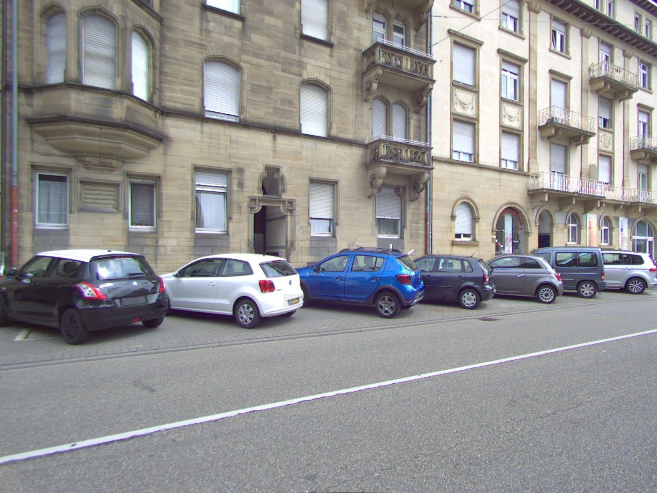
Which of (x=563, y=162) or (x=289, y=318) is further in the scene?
(x=563, y=162)

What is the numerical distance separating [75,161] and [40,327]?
19.3 feet

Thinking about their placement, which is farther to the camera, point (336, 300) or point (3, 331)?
point (336, 300)

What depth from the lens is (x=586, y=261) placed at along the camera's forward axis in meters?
14.1

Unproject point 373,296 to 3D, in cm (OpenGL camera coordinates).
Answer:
(113, -120, -1003)

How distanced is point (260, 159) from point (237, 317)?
296 inches

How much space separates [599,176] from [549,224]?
649cm

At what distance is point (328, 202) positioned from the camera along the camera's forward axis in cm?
1618

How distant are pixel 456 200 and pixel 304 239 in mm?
8340

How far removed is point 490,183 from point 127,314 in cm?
1802

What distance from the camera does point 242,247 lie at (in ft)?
46.9

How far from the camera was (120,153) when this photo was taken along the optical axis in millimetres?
12376

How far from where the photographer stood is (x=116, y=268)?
7721 mm

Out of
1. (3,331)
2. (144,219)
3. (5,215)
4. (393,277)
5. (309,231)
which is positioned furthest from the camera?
(309,231)

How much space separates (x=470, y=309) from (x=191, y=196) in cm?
940

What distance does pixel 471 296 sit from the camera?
11.3m

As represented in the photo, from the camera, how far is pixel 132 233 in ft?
41.8

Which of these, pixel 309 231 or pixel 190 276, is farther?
pixel 309 231

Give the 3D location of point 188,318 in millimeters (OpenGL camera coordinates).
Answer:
(-3066, -1515, -9052)

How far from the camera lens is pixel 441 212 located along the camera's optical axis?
18.7m

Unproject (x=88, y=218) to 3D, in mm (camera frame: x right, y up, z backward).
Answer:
(-6988, 780, -12148)

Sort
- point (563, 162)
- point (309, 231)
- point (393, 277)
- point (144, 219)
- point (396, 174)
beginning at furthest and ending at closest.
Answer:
point (563, 162), point (396, 174), point (309, 231), point (144, 219), point (393, 277)

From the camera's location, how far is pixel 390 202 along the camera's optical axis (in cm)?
1762
